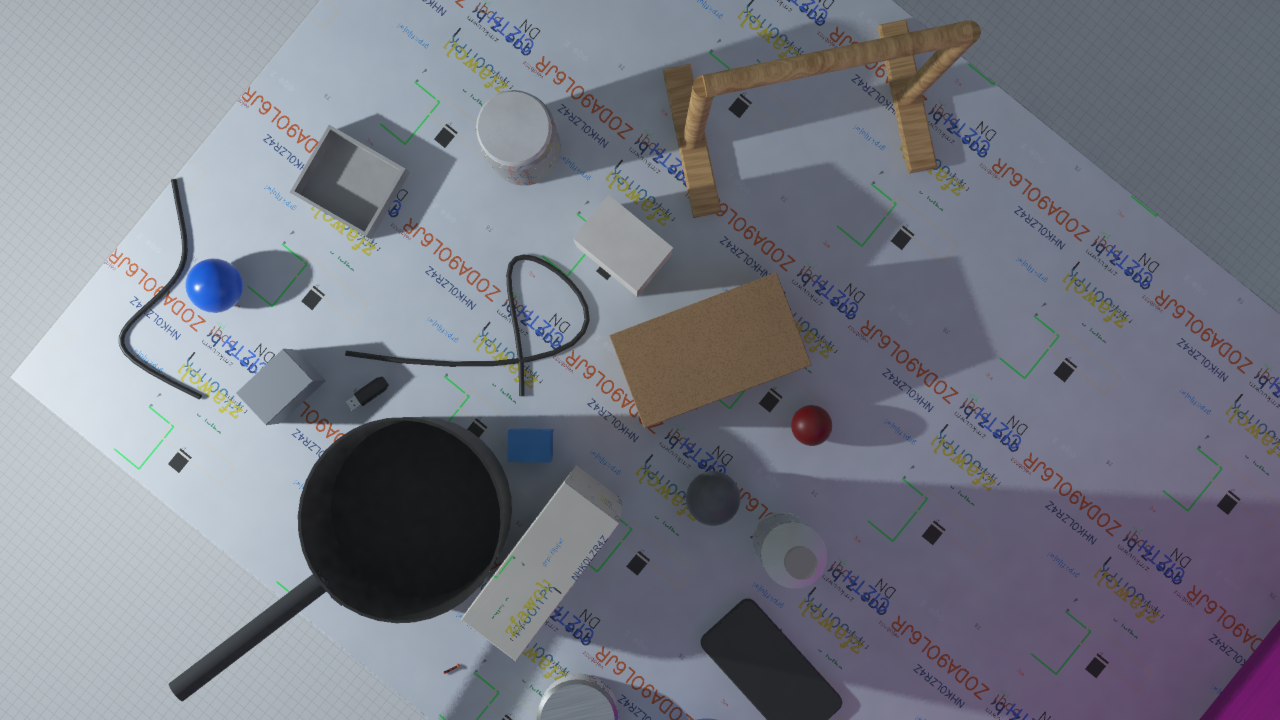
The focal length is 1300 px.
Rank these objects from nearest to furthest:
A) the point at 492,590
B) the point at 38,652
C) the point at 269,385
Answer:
the point at 492,590 → the point at 269,385 → the point at 38,652

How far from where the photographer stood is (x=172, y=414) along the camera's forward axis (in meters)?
1.37

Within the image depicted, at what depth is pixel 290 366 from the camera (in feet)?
4.33

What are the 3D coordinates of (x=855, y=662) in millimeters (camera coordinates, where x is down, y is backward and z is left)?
(320, -1371, -228)

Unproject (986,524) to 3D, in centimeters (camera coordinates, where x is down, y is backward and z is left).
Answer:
(17.4, -137.3, -36.7)

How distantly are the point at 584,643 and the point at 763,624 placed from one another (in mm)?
190

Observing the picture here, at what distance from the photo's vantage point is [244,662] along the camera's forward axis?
2.10 meters

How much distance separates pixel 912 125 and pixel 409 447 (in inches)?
24.82

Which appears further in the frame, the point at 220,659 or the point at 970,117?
the point at 970,117

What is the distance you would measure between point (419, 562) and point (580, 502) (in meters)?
0.29

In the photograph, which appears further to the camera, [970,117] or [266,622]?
[970,117]

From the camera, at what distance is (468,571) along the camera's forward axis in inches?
53.84

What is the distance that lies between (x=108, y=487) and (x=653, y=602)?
1148 mm

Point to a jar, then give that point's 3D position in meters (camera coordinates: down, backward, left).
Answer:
(518,137), at (-0.215, -1.253, 0.117)

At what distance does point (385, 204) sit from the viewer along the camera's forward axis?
135.3 centimetres

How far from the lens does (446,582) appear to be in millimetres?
1367

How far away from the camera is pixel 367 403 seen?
1374 mm

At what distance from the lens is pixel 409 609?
130.6 centimetres
